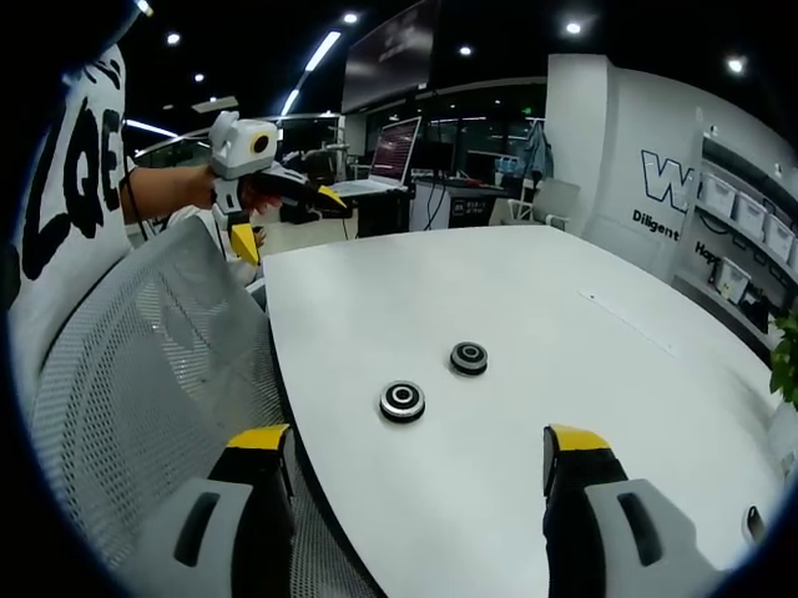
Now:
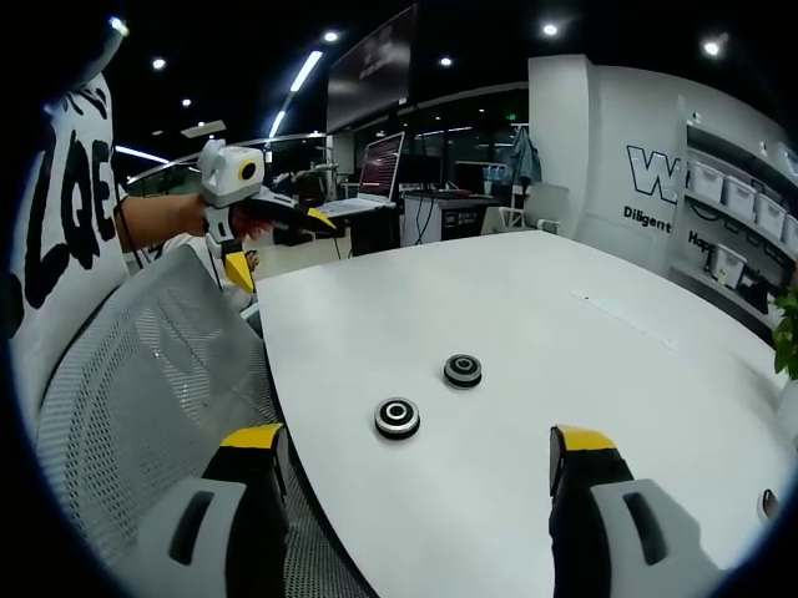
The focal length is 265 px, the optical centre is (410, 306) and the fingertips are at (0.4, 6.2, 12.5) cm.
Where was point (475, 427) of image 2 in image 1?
[479, 416]
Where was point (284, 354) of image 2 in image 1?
[290, 333]
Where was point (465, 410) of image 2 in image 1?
[470, 398]
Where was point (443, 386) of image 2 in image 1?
[448, 373]
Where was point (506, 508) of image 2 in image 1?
[505, 501]
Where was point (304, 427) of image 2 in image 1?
[307, 407]
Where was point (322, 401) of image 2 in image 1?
[326, 381]
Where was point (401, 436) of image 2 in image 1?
[405, 420]
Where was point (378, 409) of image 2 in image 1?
[383, 391]
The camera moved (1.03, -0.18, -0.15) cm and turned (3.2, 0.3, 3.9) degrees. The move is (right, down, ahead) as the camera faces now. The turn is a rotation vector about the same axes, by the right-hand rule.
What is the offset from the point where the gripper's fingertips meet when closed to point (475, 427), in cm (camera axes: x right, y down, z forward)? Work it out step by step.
In image 1: (479, 416)
Lens distortion: small
Without the rotation = (479, 416) rotated by (-3.2, -0.3, -3.9) degrees = (487, 429)
Shift in x = 487 - 475 = 12 px
Pixels from centre = 487 - 410 = 77 px
Depth = (focal length × move right - pixels from centre × move ahead) / shift = (265 × 1.03 - 77 × (-0.15)) / 12 = (272.95 - (-11.55)) / 12 = 284.5 / 12 = 23.7 cm
Right of the camera ≈ 6.4 cm
Down from the camera ≈ 12.1 cm
Offset = (right, down, depth) - fingertips = (6.4, 12.1, 23.7) - (0.4, 6.2, 12.5) = (6.0, 5.9, 11.2) cm
Between the fingers? no
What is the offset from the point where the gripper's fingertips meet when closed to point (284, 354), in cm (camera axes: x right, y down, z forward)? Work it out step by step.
In image 1: (290, 333)
Lens distortion: small
Without the rotation = (290, 333) rotated by (-3.2, -0.3, -3.9) degrees = (290, 356)
Shift in x = 290 - 284 = 6 px, too small to triangulate
Estimated depth ≈ 32.7 cm
Right of the camera ≈ -17.2 cm
Down from the camera ≈ 6.6 cm
Offset = (right, down, depth) - fingertips = (-17.2, 6.6, 32.7) - (0.4, 6.2, 12.5) = (-17.6, 0.4, 20.2) cm
Between the fingers? no
